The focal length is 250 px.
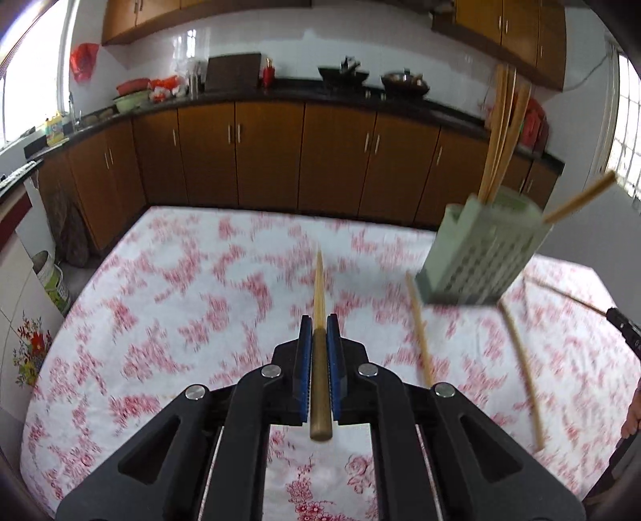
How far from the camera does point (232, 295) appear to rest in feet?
0.833

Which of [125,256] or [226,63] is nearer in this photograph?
[125,256]

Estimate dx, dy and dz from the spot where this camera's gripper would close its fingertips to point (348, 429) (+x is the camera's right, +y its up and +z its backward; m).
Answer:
(0.023, -0.100, -0.032)

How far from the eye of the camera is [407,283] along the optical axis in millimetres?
295

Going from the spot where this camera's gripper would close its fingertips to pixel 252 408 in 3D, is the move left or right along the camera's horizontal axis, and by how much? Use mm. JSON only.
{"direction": "left", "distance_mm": 18}

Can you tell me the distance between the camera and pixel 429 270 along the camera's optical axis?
0.275 m

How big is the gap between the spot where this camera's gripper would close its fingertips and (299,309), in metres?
0.123

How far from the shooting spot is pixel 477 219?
0.614 feet

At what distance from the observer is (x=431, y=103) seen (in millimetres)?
1442

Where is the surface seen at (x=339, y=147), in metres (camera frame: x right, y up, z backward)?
(0.106, 0.606, -1.233)

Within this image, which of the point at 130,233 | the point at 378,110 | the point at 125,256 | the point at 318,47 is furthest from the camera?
the point at 318,47

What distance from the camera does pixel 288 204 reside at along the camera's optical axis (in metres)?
1.477

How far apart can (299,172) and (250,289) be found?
3.930 ft

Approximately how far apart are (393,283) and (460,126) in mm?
1320

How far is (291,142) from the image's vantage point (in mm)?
1217

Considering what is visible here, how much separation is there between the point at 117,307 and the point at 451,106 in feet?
7.039

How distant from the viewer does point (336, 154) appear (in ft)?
4.131

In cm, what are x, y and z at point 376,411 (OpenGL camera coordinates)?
(1.6, -4.4, -6.1)

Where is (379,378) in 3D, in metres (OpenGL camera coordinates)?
(0.019, -0.038, -0.072)

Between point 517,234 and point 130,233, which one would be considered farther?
point 130,233

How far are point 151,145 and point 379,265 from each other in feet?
5.249

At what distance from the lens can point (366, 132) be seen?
116.6 cm

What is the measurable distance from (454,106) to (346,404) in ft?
6.938

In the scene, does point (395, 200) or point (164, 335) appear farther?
point (395, 200)

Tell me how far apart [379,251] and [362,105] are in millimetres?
1078

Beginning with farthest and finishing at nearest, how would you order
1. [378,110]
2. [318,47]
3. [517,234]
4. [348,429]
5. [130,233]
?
[318,47]
[378,110]
[130,233]
[517,234]
[348,429]

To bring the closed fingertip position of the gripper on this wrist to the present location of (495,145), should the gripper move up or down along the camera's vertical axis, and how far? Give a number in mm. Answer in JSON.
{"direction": "up", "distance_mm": 118}
